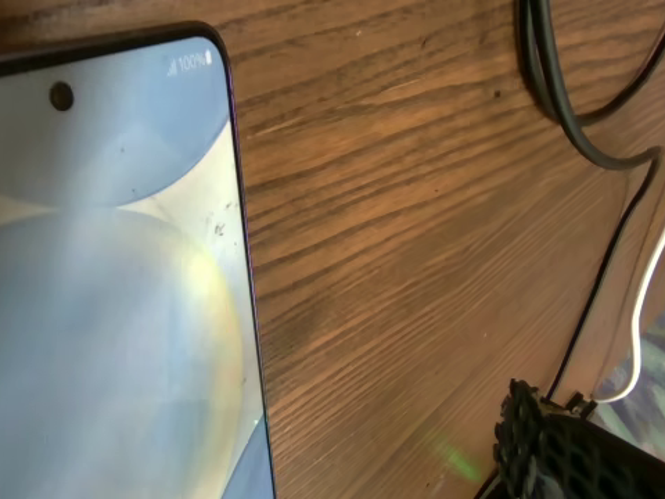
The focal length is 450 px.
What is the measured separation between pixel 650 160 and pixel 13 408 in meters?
0.363

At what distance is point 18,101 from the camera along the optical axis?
6.3 cm

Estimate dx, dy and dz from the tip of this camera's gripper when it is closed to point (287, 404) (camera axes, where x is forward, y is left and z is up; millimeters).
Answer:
(52, 6, -17)

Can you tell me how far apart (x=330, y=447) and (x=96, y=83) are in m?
0.153

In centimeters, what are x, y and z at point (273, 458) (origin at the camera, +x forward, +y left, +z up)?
(15.3, 2.0, -7.2)

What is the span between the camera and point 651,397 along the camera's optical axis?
0.888 metres

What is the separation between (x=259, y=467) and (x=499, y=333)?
161 millimetres

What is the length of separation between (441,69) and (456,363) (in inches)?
5.80

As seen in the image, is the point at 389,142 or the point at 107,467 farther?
the point at 389,142

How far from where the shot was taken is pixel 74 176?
7.2 cm

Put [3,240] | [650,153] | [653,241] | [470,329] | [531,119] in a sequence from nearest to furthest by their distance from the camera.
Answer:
[3,240] → [531,119] → [470,329] → [650,153] → [653,241]

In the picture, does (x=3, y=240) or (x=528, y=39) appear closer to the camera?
(x=3, y=240)

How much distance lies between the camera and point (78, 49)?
2.67 inches

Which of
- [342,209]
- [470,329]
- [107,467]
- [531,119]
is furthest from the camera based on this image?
[470,329]

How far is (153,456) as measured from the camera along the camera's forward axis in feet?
0.346

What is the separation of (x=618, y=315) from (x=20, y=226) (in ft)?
1.665

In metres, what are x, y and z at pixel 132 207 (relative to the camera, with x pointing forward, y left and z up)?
(0.081, 0.037, 0.008)

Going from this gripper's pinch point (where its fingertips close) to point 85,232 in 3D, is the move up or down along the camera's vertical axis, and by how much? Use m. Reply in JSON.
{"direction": "up", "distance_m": 0.037}

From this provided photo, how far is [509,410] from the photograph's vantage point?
99mm

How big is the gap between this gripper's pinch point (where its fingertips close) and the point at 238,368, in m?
0.029

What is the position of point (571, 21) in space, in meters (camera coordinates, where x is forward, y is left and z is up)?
(0.174, -0.088, 0.085)

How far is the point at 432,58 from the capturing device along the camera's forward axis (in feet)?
0.427

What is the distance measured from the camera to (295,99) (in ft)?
0.338

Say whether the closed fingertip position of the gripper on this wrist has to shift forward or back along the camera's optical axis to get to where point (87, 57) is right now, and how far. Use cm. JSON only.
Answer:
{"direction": "back", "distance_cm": 2.7}

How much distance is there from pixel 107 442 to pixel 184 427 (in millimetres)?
20

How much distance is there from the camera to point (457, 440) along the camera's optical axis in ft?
0.911
